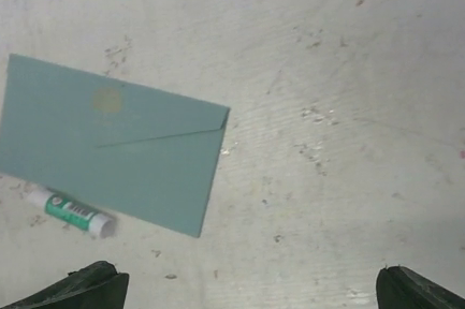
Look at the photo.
### Quick one: is the teal envelope under 0.049 metres wide? (yes/no)
no

### Camera-to-glue stick range (metres)? Round it.
0.41

### What is the depth value of the teal envelope (metres)? Round it.
0.41

